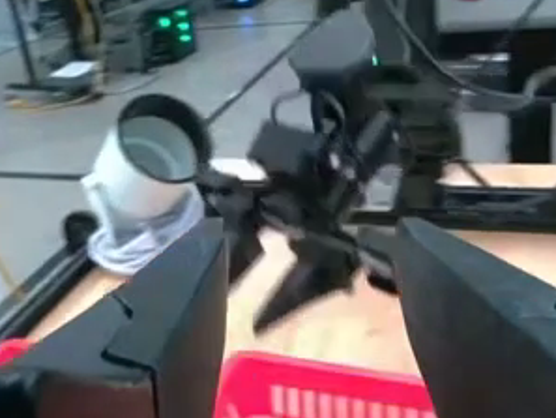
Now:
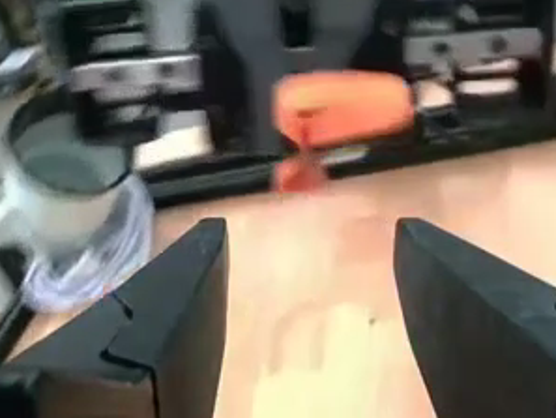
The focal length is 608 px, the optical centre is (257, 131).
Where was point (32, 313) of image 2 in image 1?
[92, 268]
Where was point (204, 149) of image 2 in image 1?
[257, 175]
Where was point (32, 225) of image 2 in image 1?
[110, 199]
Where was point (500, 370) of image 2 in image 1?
on the gripper
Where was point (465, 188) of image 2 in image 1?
hidden
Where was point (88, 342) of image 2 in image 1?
on the gripper
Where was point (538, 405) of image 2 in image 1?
on the gripper
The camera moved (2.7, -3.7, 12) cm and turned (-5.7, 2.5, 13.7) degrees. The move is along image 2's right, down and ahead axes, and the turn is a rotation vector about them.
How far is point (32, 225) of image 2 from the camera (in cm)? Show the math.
In image 1: (110, 199)
Lens distortion: small
With the camera's turn undone = (110, 199) rotated by (5.7, -2.5, -13.7) degrees = (97, 175)
Shift in x = 97 − 32 = 65 px
Pixels from centre = 97 − 257 = -160 px
Depth = (focal length × move right − pixels from centre × move ahead) / shift = (608 × 2.7 − (-160) × 12) / 65 = (1641.6 − (-1920)) / 65 = 3561.6 / 65 = 54.8 cm
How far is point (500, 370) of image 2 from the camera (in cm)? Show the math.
In image 1: it moves with the camera, so can't triangulate
Depth by eye ≈ 7.0 cm
